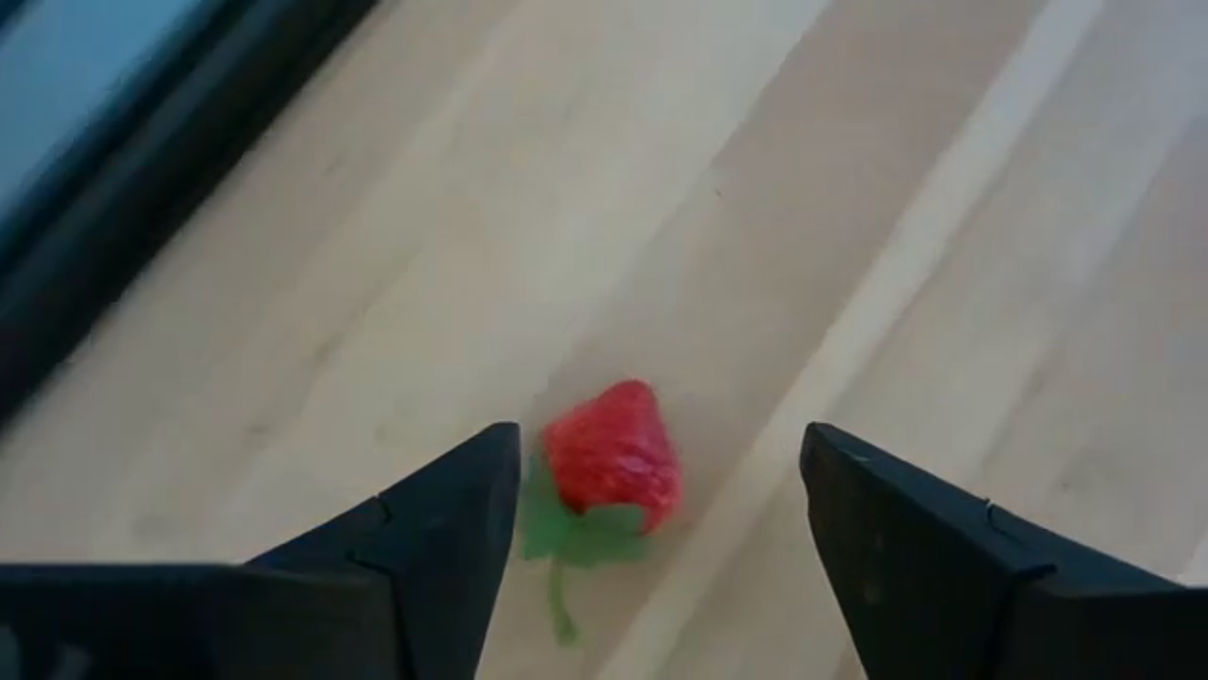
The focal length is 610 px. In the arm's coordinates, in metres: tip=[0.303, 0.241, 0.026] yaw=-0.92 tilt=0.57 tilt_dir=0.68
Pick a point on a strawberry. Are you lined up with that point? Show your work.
Strawberry: at (610, 454)
Going straight down, the gripper lands at: (661, 456)
Error right in the image ≈ -0.011 m
Error up in the image ≈ 0.001 m
Image right, in the arm's axes = (cos(yaw), sin(yaw)) = (cos(-0.92), sin(-0.92)) = (0.606, -0.796)
Image up, in the arm's axes = (-sin(yaw), cos(yaw)) = (0.796, 0.606)
Move = error right × image right + error up × image up = -0.011 × (0.606, -0.796) + 0.001 × (0.796, 0.606) = (-0.006, 0.009) m
Goal = tip + move = (0.303, 0.241) + (-0.006, 0.009) = (0.297, 0.250) m
Length of the move = √((-0.006)² + 0.009²) = 0.011 m
Lined up (within 0.02 m)? 0.011 < 0.02, so yes
